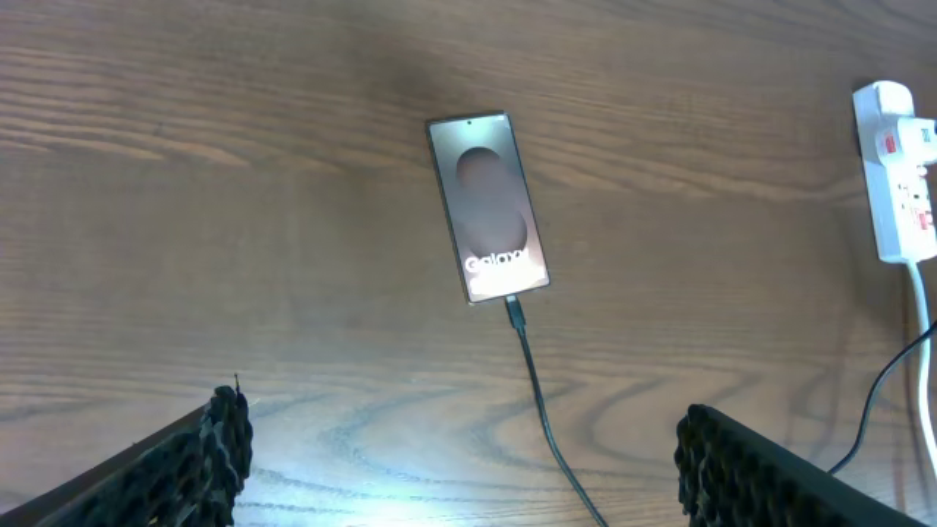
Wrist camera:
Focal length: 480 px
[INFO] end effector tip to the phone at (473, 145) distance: 35.6 cm
